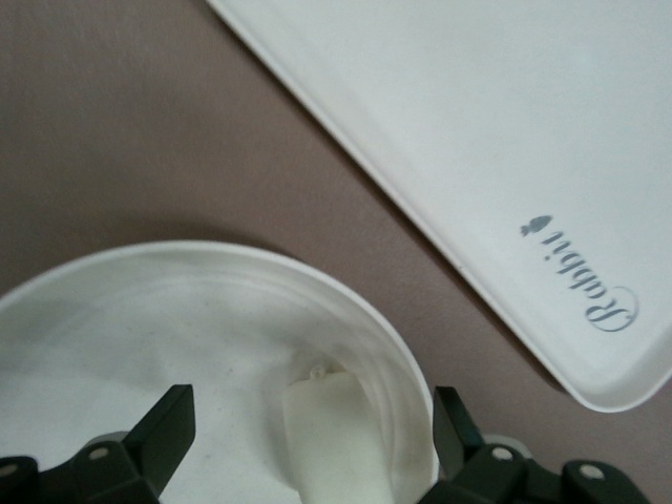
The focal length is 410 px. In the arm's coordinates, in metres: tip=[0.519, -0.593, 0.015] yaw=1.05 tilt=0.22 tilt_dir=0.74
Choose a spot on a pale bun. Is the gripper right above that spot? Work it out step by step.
Pale bun: at (330, 431)
Where the gripper would land: (313, 410)
Error right in the image ≈ 0.004 m
Error up in the image ≈ -0.003 m
Image right, in the arm's axes = (cos(yaw), sin(yaw)) = (cos(1.05), sin(1.05)) = (0.498, 0.867)
Image up, in the arm's axes = (-sin(yaw), cos(yaw)) = (-0.867, 0.498)
Move = error right · image right + error up · image up = 0.004 · (0.498, 0.867) + (-0.003) · (-0.867, 0.498) = (0.005, 0.002) m
New position = tip + move = (0.519, -0.593) + (0.005, 0.002) = (0.524, -0.591) m
Length of the move = √(0.005² + 0.002²) = 0.005 m
Lined up (within 0.02 m)? 0.005 < 0.02, so yes
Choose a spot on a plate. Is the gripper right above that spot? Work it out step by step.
Plate: at (158, 314)
Where the gripper would land: (313, 410)
Error right in the image ≈ -0.057 m
Error up in the image ≈ 0.042 m
Image right, in the arm's axes = (cos(yaw), sin(yaw)) = (cos(1.05), sin(1.05)) = (0.498, 0.867)
Image up, in the arm's axes = (-sin(yaw), cos(yaw)) = (-0.867, 0.498)
Move = error right · image right + error up · image up = -0.057 · (0.498, 0.867) + 0.042 · (-0.867, 0.498) = (-0.065, -0.029) m
New position = tip + move = (0.519, -0.593) + (-0.065, -0.029) = (0.454, -0.622) m
Length of the move = √((-0.065)² + (-0.029)²) = 0.071 m
Lined up (within 0.02 m)? 0.071 ≥ 0.02, so no
